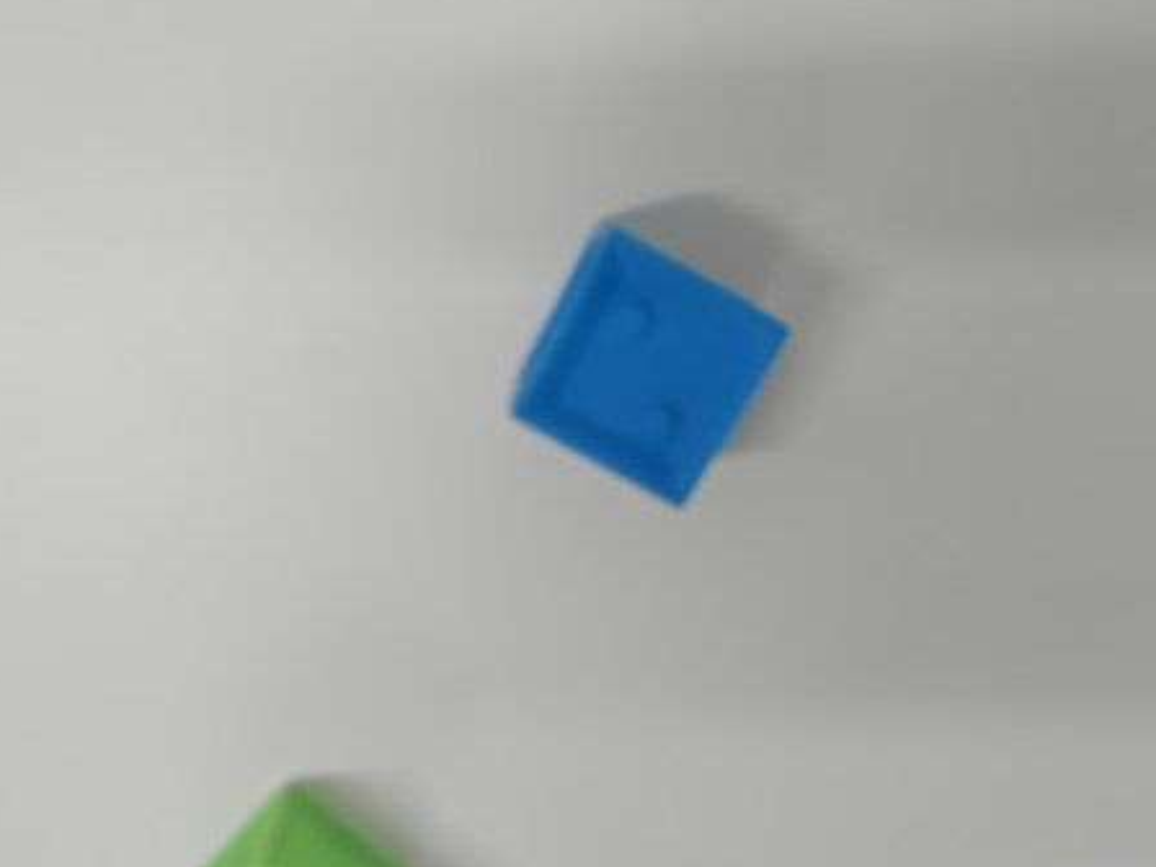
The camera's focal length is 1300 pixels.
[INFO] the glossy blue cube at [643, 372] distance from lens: 34.1 cm
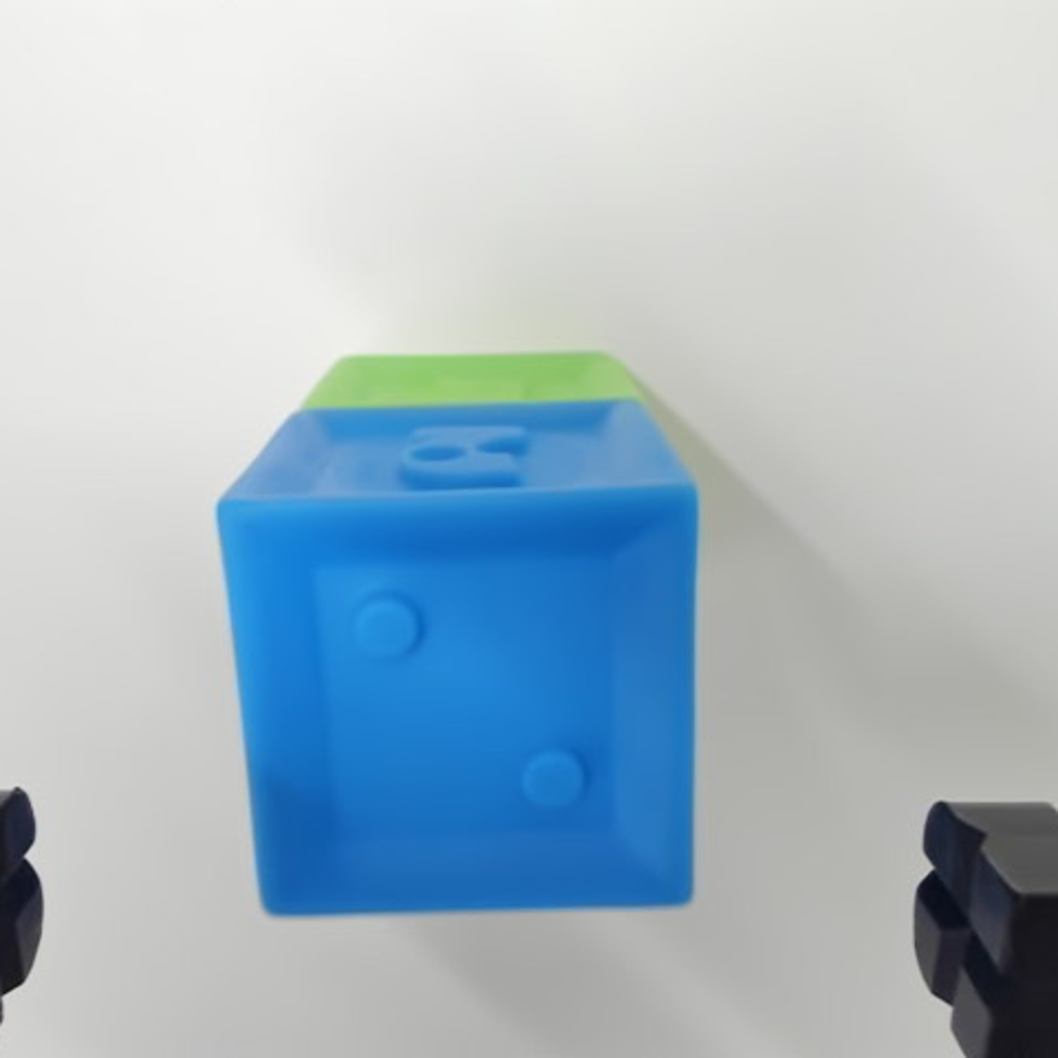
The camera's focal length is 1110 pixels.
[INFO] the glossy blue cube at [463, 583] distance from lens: 12.6 cm
